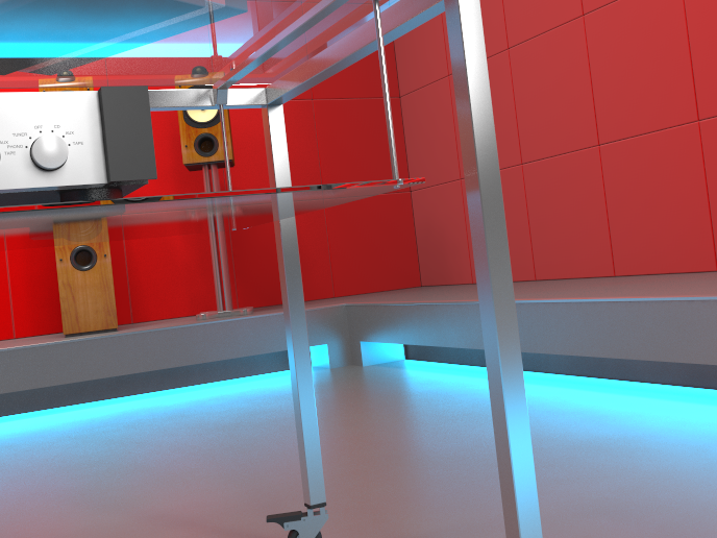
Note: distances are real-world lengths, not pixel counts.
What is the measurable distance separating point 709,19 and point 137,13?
2.48m

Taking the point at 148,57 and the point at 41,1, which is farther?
the point at 148,57

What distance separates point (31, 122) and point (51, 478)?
1.60 metres

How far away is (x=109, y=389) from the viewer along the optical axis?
356cm

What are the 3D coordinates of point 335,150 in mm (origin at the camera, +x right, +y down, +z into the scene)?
(-118, -598, 4651)

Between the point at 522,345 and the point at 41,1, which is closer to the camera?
the point at 41,1

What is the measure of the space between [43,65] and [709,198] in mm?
2461

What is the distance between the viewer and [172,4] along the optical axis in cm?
91

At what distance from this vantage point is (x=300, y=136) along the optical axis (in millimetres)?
4577

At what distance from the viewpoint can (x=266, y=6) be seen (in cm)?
95

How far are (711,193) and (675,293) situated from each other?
2.97ft

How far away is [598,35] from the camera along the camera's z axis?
3405 millimetres

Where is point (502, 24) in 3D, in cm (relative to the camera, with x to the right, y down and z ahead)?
(62, -105, 394)

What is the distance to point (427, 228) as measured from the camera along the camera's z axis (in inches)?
185

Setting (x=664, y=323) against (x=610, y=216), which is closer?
(x=664, y=323)

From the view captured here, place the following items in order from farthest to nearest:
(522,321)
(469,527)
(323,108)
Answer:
(323,108)
(522,321)
(469,527)

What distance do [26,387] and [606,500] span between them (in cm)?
237

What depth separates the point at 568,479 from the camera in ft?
5.26

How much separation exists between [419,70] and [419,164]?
0.47 metres

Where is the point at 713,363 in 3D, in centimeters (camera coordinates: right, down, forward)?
(78, 21, 204)

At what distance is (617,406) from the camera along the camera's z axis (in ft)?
7.30

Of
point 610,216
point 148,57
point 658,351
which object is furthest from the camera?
point 610,216

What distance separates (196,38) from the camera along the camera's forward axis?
1048mm
